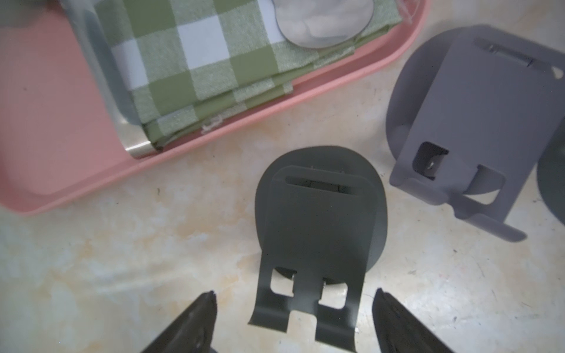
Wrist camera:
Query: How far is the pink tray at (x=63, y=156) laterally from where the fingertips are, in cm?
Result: 16.2 cm left.
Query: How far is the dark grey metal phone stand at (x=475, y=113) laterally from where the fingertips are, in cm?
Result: 8.8 cm right.
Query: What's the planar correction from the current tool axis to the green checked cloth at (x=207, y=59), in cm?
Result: 4.6 cm left / 9.8 cm up.
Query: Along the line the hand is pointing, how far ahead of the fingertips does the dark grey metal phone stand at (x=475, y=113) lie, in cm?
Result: ~3.6 cm.
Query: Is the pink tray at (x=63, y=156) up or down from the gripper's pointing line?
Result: Up.
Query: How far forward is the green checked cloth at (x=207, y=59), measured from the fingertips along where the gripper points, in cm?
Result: ~6.6 cm.
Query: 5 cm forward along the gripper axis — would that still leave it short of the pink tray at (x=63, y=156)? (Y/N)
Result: Y.
